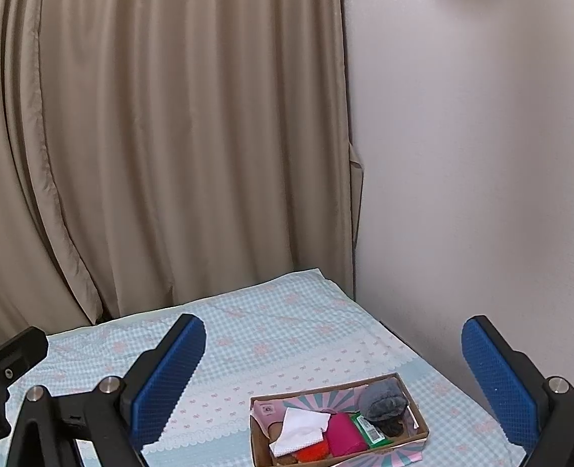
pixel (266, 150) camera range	972 mm
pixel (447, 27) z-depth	509 mm
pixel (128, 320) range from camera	918 mm
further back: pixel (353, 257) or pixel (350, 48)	Pixel (353, 257)
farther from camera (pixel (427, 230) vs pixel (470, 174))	Pixel (427, 230)
